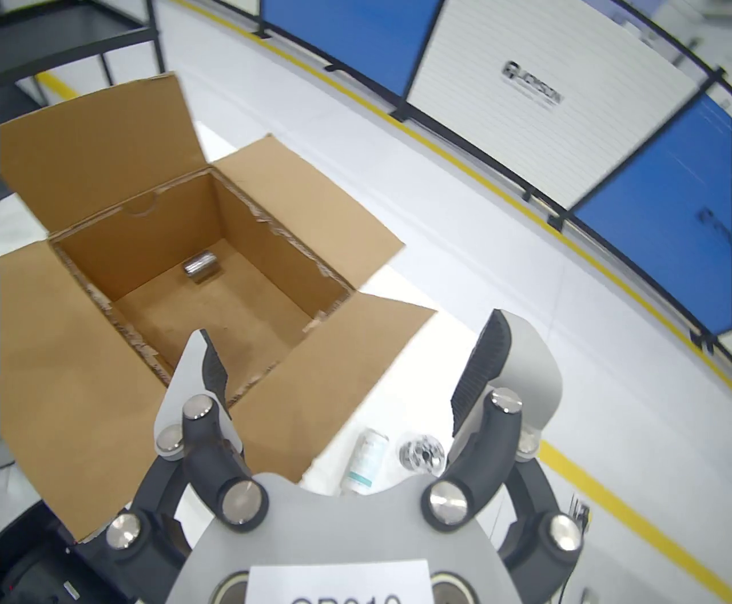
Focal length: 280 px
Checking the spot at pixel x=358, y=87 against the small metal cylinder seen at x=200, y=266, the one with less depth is the small metal cylinder seen at x=200, y=266.
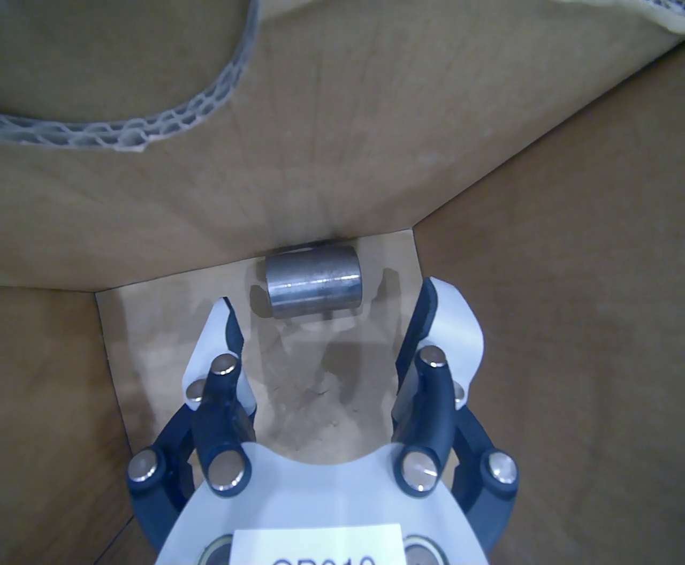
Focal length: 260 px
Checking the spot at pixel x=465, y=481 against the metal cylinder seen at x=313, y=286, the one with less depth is the spot at pixel x=465, y=481.
